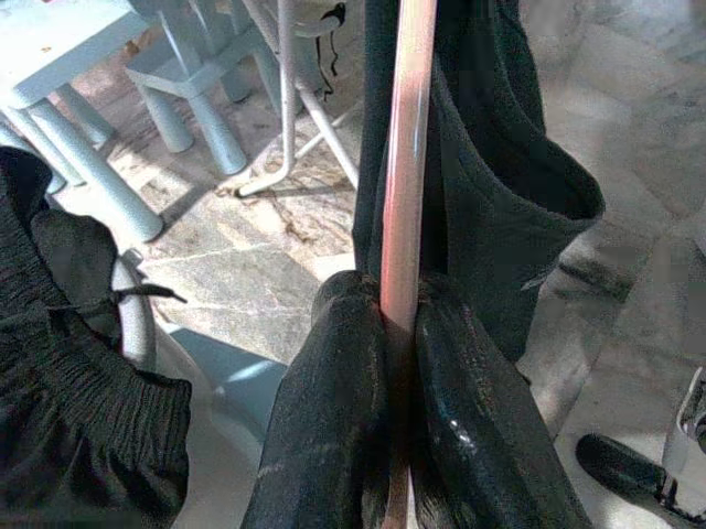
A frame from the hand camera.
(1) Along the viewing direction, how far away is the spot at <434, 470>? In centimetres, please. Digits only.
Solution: 6.3
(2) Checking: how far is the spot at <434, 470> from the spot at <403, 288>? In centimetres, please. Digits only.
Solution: 2.8
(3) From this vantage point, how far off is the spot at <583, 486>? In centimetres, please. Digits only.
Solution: 69.2
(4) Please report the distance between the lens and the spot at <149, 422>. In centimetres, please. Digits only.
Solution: 22.1
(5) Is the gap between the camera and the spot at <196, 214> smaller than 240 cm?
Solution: yes
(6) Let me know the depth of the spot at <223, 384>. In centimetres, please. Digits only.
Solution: 59.1
